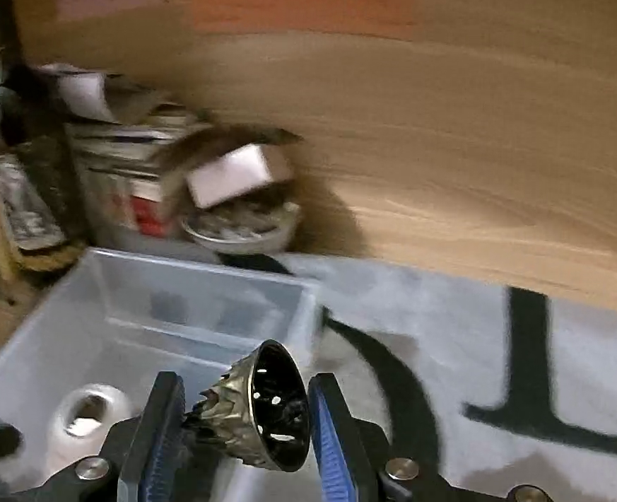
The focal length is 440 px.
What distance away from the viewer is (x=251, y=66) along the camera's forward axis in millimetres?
384

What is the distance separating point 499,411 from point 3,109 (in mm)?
417

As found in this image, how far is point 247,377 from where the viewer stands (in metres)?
0.102

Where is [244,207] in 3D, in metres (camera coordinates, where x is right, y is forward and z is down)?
(-0.056, 0.381, -0.039)

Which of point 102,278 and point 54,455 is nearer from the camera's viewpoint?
point 54,455

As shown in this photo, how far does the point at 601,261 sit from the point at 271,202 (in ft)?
1.105

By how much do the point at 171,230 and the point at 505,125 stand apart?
31.4 centimetres

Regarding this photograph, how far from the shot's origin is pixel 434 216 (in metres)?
0.411

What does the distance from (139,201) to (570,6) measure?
412 mm

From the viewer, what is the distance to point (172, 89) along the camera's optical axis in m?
0.415

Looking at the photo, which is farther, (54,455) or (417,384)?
(417,384)

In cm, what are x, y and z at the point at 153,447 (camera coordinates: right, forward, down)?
(-3.1, 7.9, 4.1)

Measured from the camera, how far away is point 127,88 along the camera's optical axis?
0.398 metres

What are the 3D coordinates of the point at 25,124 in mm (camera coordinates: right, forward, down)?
(-206, 266, -99)

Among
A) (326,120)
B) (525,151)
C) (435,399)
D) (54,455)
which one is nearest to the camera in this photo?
(54,455)

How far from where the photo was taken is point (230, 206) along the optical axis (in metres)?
0.381

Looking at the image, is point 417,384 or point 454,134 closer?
point 417,384

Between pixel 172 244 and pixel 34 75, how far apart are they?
0.190m

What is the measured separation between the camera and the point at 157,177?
34.9cm

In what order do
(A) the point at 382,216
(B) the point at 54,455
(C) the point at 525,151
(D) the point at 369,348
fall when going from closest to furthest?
1. (B) the point at 54,455
2. (D) the point at 369,348
3. (C) the point at 525,151
4. (A) the point at 382,216

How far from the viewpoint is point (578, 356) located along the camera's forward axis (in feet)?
0.974

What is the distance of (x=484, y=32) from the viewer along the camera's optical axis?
30.9cm

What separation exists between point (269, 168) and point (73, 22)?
0.298 metres
